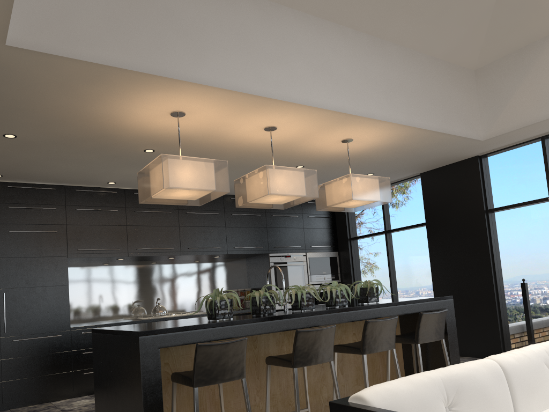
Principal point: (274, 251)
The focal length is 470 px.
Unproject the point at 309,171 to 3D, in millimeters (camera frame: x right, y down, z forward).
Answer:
(305, -701, 4177)

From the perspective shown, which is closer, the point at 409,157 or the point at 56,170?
the point at 56,170

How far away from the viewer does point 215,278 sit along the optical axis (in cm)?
744

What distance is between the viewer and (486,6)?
4.43 m

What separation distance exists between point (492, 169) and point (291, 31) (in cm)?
332

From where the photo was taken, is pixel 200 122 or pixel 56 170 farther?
pixel 56 170

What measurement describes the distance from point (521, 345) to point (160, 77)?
4957 mm

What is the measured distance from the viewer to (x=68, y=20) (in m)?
2.87

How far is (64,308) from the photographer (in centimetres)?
551

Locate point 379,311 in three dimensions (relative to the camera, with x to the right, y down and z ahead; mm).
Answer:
(899, 512, 4038)

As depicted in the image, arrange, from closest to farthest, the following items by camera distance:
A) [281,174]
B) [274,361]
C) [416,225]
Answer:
[274,361] → [281,174] → [416,225]

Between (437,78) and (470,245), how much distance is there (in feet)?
7.12

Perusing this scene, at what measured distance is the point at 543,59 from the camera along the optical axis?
4.74m

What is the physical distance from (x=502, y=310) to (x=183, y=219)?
4.26 meters

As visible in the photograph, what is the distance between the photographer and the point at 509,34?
476cm

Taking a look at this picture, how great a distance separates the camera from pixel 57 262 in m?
5.54

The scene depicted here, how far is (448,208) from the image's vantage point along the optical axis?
626cm

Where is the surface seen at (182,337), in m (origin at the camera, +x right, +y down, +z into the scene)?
(-0.59, 0.55, 3.02)

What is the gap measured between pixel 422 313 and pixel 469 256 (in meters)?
2.24

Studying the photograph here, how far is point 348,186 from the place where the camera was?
4.48 m

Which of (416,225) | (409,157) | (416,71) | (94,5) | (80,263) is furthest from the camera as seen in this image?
(416,225)

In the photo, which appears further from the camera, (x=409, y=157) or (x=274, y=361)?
(x=409, y=157)

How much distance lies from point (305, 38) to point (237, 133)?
102cm
